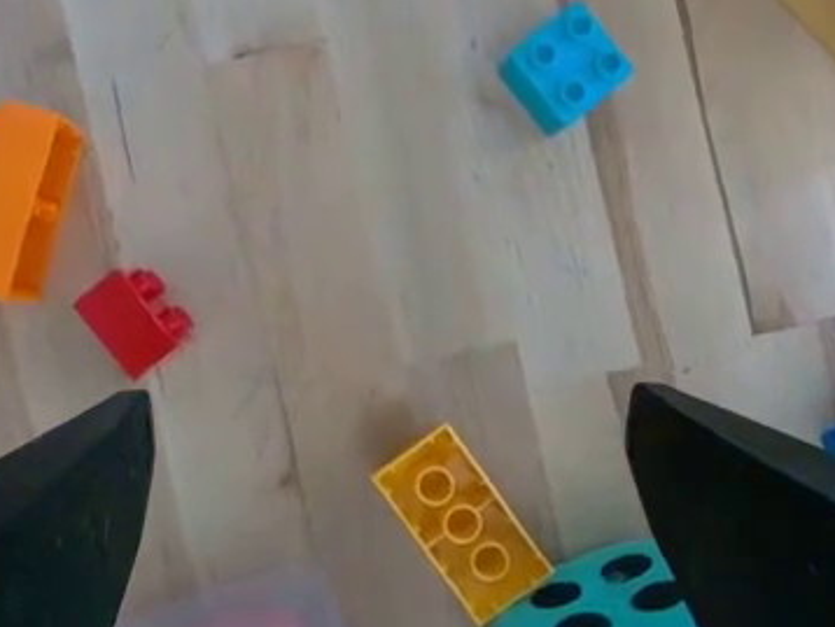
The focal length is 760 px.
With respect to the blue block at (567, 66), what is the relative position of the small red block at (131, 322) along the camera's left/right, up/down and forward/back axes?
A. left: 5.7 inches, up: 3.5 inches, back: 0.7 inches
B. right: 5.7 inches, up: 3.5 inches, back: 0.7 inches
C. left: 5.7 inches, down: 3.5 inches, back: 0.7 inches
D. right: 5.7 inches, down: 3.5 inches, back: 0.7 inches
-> C. left: 5.7 inches, down: 3.5 inches, back: 0.7 inches
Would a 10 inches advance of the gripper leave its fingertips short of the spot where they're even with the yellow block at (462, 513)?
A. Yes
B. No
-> B. No
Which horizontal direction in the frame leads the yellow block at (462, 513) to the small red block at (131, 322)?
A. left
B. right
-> A. left
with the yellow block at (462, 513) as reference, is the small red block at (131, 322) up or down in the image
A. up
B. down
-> A. up
